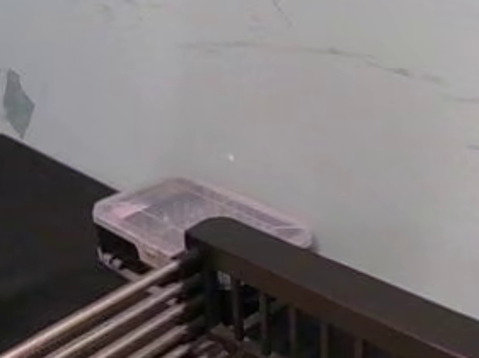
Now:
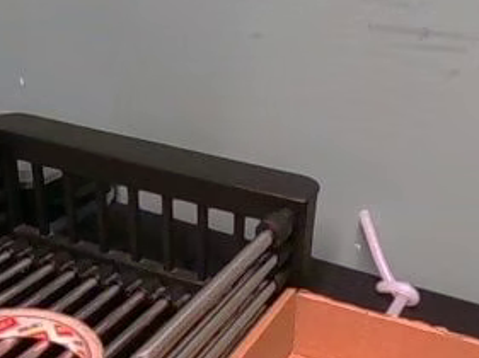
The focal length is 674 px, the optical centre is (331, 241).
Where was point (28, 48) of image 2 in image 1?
[239, 130]
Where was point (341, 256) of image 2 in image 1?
out of view
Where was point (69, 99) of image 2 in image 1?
[273, 183]
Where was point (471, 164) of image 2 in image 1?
out of view
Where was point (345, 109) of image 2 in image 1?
out of view
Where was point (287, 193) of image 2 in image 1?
out of view
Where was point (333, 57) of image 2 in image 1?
out of view
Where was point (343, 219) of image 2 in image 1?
out of view
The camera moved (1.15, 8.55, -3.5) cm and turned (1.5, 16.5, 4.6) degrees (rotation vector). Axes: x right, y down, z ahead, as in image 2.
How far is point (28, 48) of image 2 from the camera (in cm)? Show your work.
Same point in image 1: (239, 130)
Lens distortion: small
Without the rotation = (239, 130) rotated by (-1.5, -16.5, -4.6) degrees = (19, 156)
Parallax in y = 156 - 48 = 108 px
Pixels from centre = 156 - 241 = -85 px
Depth = (focal length * move down - pixels from centre * move ahead) / parallax = (674 * 8.55 - (-85) * (-3.5)) / 108 = (5762.7 - 297.5) / 108 = 5465.2 / 108 = 50.6 cm
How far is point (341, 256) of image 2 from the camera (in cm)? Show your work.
Same point in image 1: out of view, so can't triangulate
Depth: about 46.7 cm
